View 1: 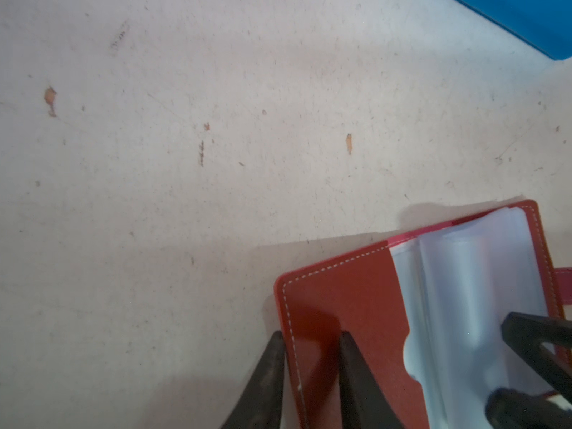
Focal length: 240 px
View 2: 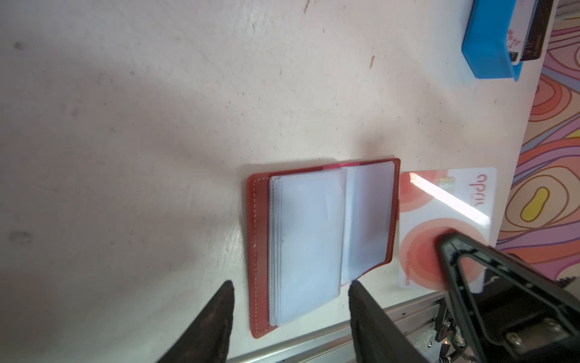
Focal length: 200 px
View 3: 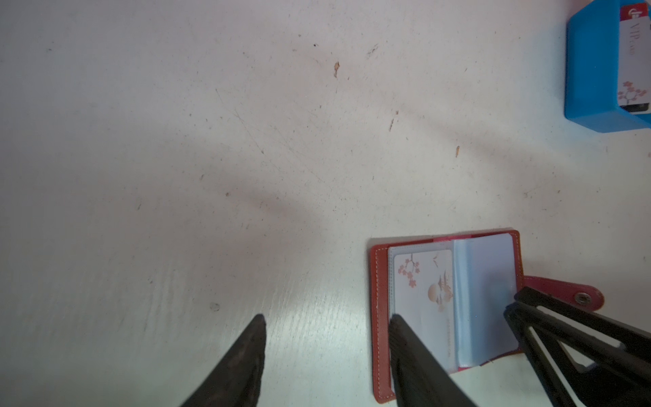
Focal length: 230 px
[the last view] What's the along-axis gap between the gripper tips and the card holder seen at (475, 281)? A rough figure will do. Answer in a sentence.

The forward distance from the fingertips along the gripper's axis to the card holder seen at (475, 281) is 8 centimeters.

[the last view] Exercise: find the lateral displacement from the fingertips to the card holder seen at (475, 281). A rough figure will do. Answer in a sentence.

The horizontal offset in the image from the tool tip to the card holder seen at (475, 281) is 12 centimeters to the right.

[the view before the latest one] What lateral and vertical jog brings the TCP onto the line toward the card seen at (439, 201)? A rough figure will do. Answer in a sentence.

To aim the arm at the card seen at (439, 201), jog it 10 centimeters to the right and 1 centimeter up.

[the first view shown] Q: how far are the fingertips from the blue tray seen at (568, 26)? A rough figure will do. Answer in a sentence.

The blue tray seen at (568, 26) sits 21 centimeters from the gripper's fingertips.

